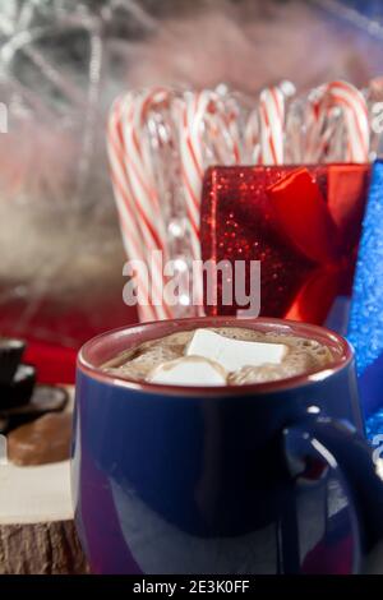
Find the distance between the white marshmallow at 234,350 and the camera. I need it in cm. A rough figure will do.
It's about 36 centimetres away.
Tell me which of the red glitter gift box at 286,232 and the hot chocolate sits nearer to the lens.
The hot chocolate is closest.
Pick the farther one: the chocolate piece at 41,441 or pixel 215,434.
The more distant is the chocolate piece at 41,441.
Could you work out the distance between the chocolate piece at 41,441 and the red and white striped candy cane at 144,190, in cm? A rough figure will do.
The distance is about 12 centimetres.
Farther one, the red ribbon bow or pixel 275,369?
The red ribbon bow is deeper.
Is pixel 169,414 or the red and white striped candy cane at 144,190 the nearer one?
That's pixel 169,414.
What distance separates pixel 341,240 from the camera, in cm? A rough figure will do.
Pixel 341,240 sits about 46 centimetres away.
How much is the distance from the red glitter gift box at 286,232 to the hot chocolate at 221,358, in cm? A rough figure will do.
Best guess: 11 centimetres.
